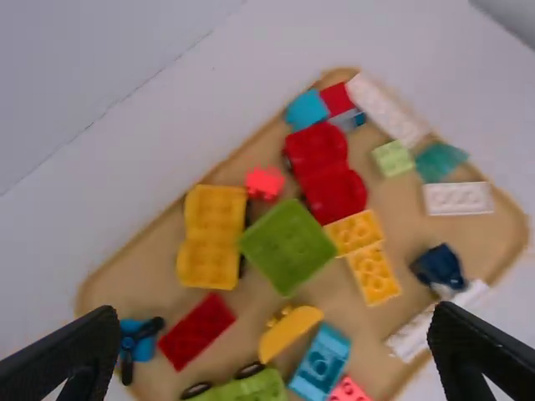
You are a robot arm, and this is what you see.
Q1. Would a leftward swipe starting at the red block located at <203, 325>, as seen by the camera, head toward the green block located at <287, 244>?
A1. no

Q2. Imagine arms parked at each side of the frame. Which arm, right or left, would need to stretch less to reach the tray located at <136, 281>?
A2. left

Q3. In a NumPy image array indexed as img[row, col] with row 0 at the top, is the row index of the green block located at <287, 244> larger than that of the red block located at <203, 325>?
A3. no

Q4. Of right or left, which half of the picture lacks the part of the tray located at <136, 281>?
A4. right

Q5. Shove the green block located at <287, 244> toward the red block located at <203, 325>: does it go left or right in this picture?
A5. left

